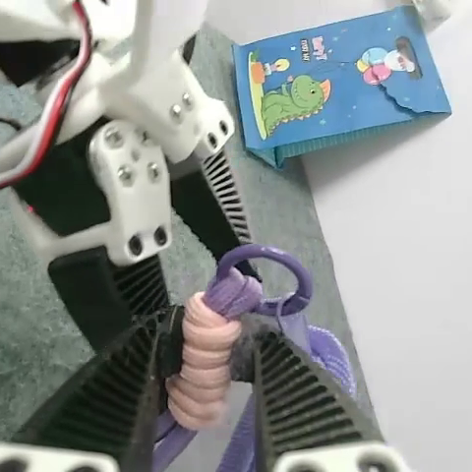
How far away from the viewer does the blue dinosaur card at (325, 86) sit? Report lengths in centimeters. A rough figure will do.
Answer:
Around 61cm.
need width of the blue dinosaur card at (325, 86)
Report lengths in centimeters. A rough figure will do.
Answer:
Somewhere near 27cm.
